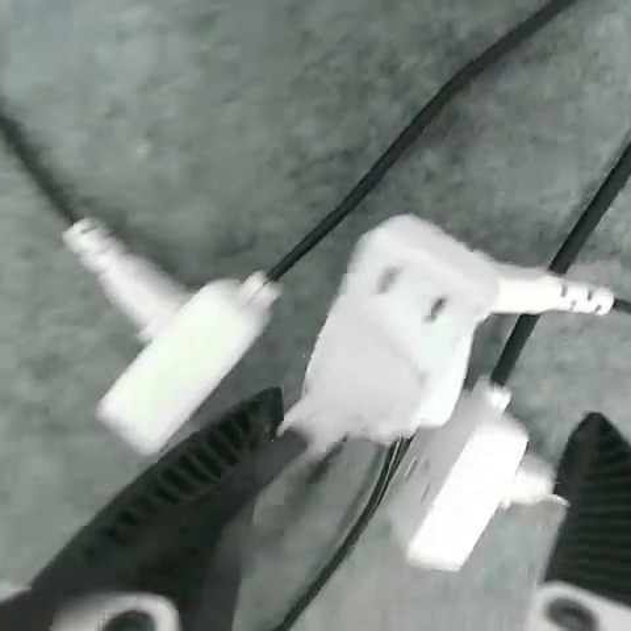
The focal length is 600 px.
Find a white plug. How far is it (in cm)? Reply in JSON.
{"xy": [464, 469], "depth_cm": 17.5}
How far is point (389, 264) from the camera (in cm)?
13.3
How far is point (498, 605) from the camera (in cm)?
22.8
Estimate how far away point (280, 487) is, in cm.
21.0
